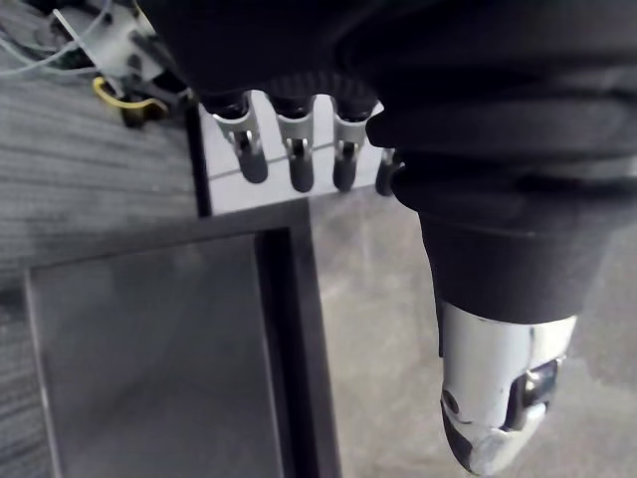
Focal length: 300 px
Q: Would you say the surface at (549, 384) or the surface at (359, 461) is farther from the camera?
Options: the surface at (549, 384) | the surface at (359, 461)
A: the surface at (359, 461)
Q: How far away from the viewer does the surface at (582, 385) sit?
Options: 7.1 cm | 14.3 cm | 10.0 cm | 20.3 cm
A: 14.3 cm
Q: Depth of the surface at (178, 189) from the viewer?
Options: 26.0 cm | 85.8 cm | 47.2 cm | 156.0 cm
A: 85.8 cm
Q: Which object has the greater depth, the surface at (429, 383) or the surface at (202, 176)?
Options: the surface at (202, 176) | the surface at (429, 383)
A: the surface at (202, 176)
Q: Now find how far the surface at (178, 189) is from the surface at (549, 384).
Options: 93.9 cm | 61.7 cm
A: 93.9 cm
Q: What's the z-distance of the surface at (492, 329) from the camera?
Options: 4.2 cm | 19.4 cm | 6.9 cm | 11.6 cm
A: 6.9 cm
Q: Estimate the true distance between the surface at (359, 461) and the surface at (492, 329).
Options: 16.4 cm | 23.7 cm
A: 16.4 cm
